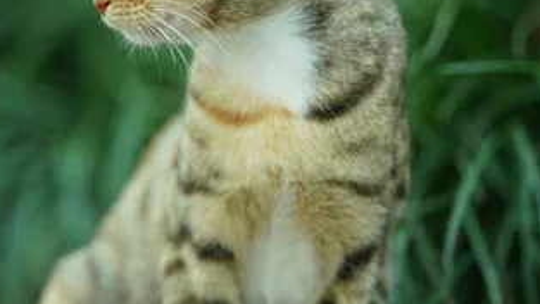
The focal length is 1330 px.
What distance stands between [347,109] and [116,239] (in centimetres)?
64

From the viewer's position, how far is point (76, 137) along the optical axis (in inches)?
141

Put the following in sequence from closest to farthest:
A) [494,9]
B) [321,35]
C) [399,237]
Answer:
1. [321,35]
2. [399,237]
3. [494,9]

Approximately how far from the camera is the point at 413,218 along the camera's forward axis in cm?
295

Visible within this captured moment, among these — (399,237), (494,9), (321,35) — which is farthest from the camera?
(494,9)

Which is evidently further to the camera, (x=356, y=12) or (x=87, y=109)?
(x=87, y=109)

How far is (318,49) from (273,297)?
41 cm

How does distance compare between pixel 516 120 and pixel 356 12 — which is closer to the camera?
pixel 356 12

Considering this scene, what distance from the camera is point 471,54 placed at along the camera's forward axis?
3302 millimetres

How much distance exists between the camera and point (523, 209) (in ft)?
9.52

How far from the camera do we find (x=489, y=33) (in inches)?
132

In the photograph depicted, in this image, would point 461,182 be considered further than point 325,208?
Yes

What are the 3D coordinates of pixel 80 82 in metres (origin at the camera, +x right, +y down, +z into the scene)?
(-0.56, -0.21, 3.93)

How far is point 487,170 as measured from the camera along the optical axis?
10.1ft

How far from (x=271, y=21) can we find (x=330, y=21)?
0.32 feet

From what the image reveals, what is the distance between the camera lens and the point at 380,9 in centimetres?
211

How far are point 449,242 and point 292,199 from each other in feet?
2.58

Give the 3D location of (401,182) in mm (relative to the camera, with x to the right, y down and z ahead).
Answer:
(219, 50, 2226)

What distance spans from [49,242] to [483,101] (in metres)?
1.15

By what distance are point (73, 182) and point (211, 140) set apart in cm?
148

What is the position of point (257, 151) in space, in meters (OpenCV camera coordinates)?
(-0.02, 0.00, 2.01)

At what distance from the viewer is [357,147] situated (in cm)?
203

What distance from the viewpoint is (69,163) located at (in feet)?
11.5
